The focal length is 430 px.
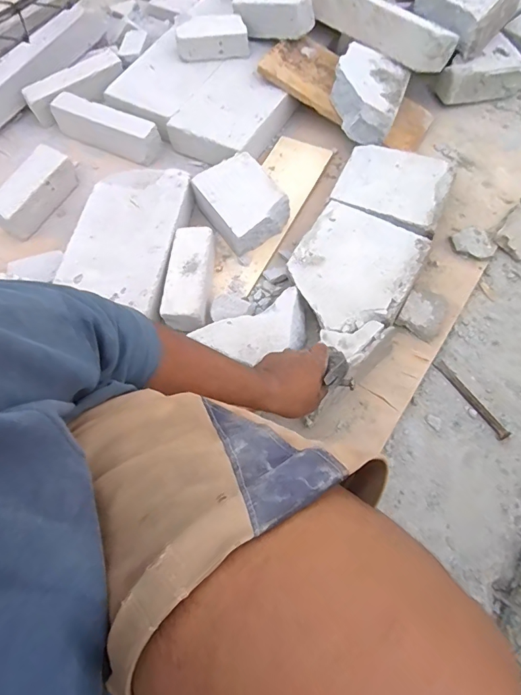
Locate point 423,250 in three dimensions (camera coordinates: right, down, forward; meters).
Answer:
(0.303, -0.180, 0.790)

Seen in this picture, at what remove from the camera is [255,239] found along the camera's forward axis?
2.830ft

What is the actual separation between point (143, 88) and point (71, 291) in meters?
0.895

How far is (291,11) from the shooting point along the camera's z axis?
0.973 m

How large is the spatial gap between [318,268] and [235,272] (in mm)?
179

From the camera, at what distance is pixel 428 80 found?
1.041 m

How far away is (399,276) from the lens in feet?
2.505

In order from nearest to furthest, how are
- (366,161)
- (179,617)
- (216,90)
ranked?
(179,617)
(366,161)
(216,90)

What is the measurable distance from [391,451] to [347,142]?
0.717 meters

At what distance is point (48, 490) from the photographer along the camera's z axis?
0.620ft

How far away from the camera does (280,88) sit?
39.56 inches

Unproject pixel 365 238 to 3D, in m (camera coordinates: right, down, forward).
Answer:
(0.200, -0.208, 0.812)

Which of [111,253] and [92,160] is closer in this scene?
[111,253]

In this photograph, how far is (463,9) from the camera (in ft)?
3.329

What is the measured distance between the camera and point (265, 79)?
101.3 cm

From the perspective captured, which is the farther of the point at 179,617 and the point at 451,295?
the point at 451,295

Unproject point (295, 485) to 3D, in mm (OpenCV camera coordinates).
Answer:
(17, 67, 208)

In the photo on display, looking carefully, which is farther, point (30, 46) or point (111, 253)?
point (30, 46)

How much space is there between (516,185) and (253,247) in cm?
60.9

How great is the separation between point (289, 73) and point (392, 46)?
23.3 cm

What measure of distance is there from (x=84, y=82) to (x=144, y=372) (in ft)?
3.295

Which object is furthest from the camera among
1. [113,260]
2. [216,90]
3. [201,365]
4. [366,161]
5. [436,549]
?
[216,90]

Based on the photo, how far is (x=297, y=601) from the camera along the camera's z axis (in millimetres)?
164
